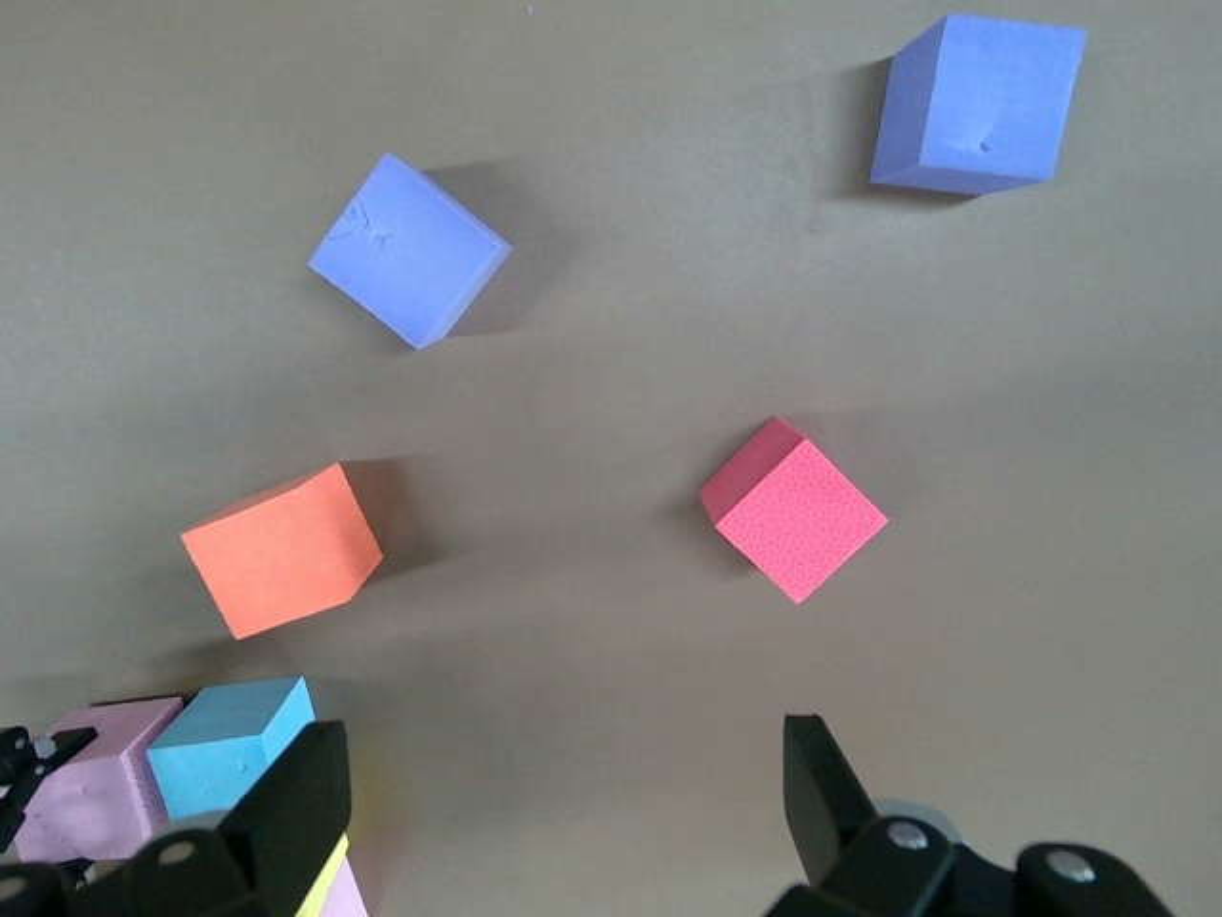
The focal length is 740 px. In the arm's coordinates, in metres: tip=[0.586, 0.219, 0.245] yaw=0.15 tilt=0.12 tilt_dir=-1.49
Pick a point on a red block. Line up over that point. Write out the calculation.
Red block: pixel (795, 507)
Spot straight below the gripper: (594, 464)
Offset right in the picture ≈ 0.096 m
Offset up in the picture ≈ -0.007 m
Picture right, in the arm's axes = (cos(yaw), sin(yaw)) = (cos(0.15), sin(0.15)) = (0.989, 0.149)
Picture up, in the arm's axes = (-sin(yaw), cos(yaw)) = (-0.149, 0.989)
Move = offset right × picture right + offset up × picture up = 0.096 × (0.989, 0.149) + (-0.007) × (-0.149, 0.989) = (0.096, 0.007) m
Target = tip + move = (0.586, 0.219) + (0.096, 0.007) = (0.682, 0.226) m
Length of the move = √(0.096² + 0.007²) = 0.096 m
Lined up already (within 0.02 m)? 0.096 ≥ 0.02, so no
